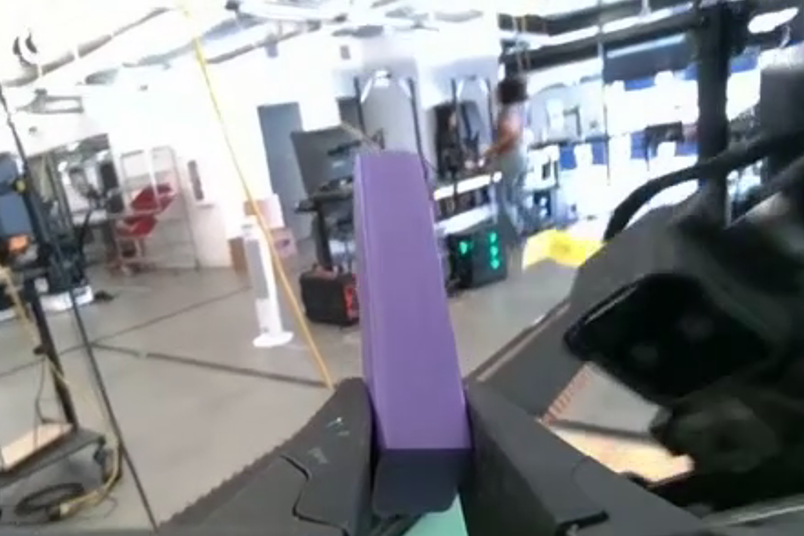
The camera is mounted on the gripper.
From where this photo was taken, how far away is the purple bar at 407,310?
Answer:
~10.6 centimetres
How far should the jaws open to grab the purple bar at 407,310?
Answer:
~1.5 centimetres
